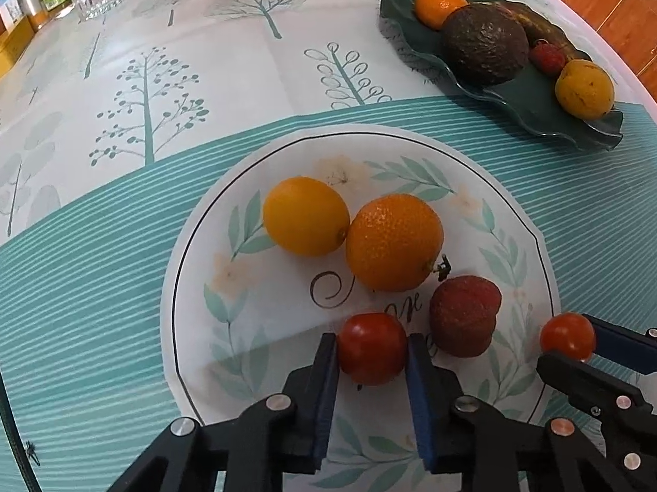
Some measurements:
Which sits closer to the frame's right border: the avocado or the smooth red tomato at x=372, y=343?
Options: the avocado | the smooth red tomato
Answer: the avocado
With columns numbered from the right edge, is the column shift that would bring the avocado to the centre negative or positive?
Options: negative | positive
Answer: positive
